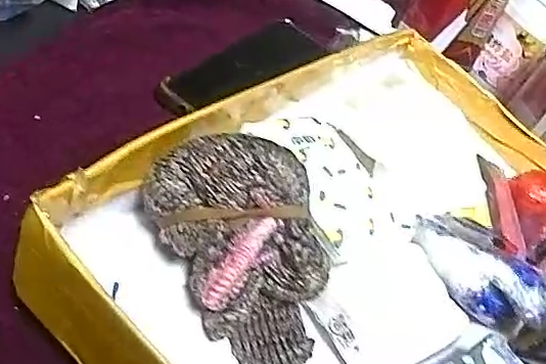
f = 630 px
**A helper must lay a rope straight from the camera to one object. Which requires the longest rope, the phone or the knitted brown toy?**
The phone.

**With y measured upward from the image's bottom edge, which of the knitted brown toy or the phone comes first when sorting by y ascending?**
The knitted brown toy.

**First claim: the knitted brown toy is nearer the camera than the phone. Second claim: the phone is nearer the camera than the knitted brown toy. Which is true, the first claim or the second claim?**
The first claim.

